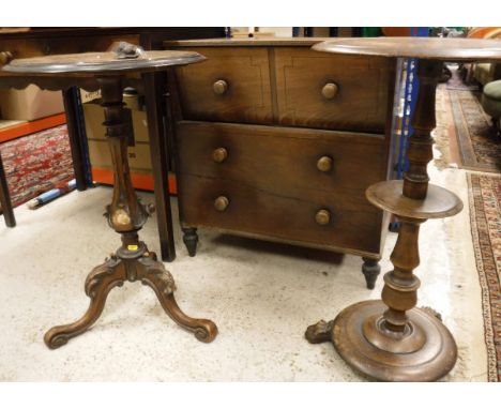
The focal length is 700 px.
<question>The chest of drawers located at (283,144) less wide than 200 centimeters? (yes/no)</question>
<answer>yes</answer>
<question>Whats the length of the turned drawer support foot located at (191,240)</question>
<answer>I'd say 11 centimeters.</answer>
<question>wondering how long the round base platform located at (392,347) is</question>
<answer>It's 38 centimeters long.</answer>
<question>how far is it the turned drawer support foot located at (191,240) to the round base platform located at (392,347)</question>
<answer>96 centimeters</answer>
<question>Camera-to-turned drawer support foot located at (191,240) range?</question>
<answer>I'd say 275 centimeters.</answer>
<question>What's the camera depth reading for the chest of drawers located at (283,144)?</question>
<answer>Maybe 244 centimeters.</answer>
